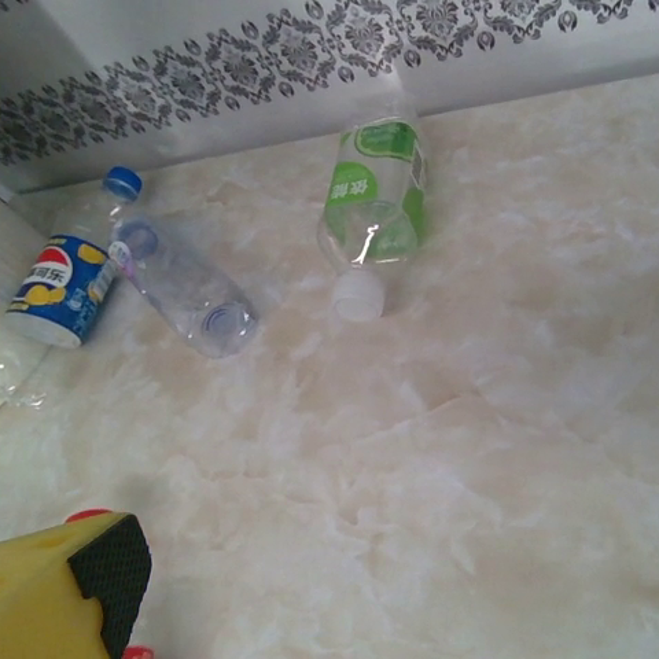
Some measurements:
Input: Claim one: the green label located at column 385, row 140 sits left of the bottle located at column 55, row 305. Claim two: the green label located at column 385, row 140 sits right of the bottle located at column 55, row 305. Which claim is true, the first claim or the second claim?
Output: the second claim
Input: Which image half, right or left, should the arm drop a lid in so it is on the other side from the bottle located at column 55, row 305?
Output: right
